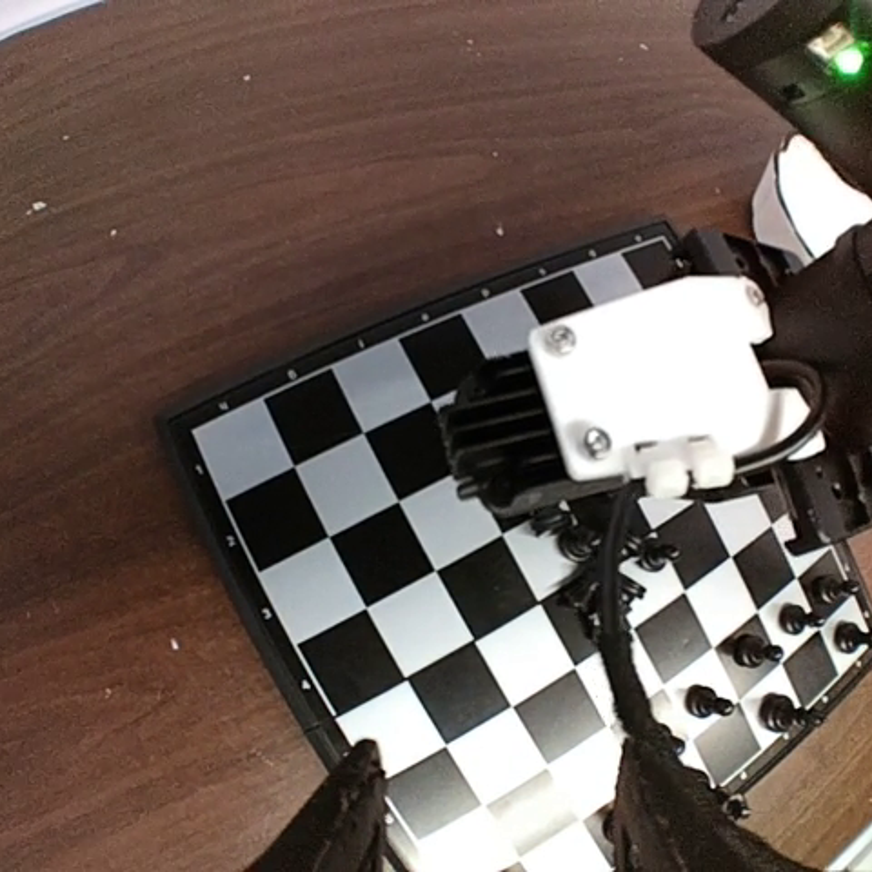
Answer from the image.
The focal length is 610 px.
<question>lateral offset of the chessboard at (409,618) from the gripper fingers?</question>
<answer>Left by 0.037 m</answer>
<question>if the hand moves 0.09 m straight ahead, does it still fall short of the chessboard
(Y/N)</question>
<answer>Y</answer>
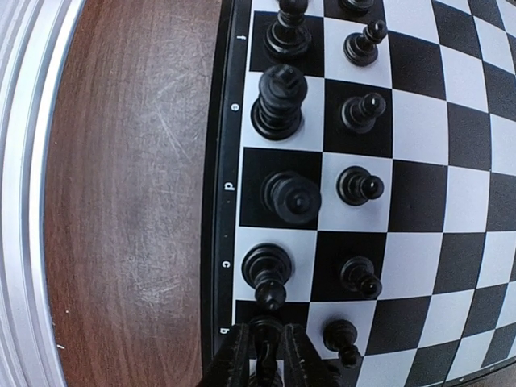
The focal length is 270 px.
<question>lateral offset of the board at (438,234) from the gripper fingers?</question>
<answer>Right by 0.081 m</answer>
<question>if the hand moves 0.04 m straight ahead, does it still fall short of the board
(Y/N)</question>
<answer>N</answer>
